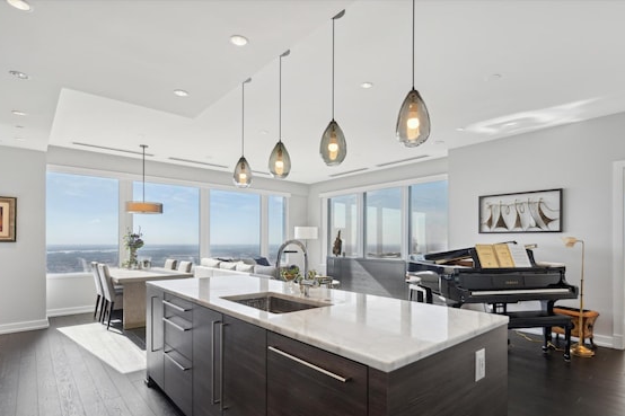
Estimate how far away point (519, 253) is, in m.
4.027
